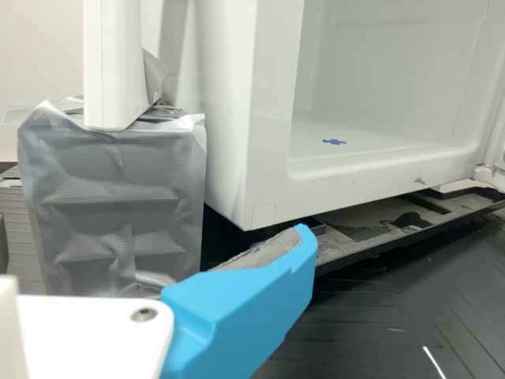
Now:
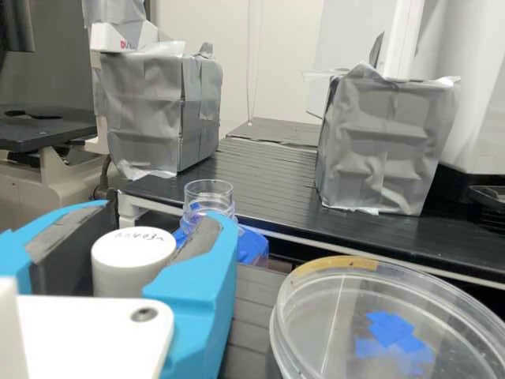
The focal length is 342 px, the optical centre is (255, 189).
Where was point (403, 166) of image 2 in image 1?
[158, 240]
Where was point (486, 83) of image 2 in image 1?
[242, 118]
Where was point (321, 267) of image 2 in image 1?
out of view
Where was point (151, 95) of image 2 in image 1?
out of view
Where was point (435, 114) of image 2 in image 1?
[179, 168]
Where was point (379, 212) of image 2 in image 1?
hidden
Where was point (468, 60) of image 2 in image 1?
[223, 86]
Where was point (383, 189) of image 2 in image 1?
[138, 273]
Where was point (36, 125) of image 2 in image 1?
out of view
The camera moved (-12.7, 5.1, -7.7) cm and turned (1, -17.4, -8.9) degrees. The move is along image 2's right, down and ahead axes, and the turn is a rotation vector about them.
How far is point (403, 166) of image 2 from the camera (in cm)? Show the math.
Same point in image 1: (158, 240)
Lens distortion: small
With the camera's turn undone = (158, 240) rotated by (-1, 17.4, 8.9) degrees = (257, 237)
Shift in x = 257 - 403 = -146 px
Pixels from centre = 257 - 255 = 2 px
Depth = (focal length * move right - pixels from centre * move ahead) / shift = (342 * (-12.7) - 2 * (-7.7)) / (-146) = (-4343.4 - (-15.4)) / (-146) = -4328 / (-146) = 29.6 cm
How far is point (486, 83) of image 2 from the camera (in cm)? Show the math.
Same point in image 1: (242, 118)
Lens distortion: small
With the camera's turn undone = (242, 118) rotated by (-1, 17.4, 8.9) degrees = (359, 129)
Shift in x = 359 - 486 = -127 px
Pixels from centre = 359 - 255 = 104 px
Depth = (focal length * move right - pixels from centre * move ahead) / shift = (342 * (-12.7) - 104 * (-7.7)) / (-127) = (-4343.4 - (-800.8)) / (-127) = -3542.6 / (-127) = 27.9 cm
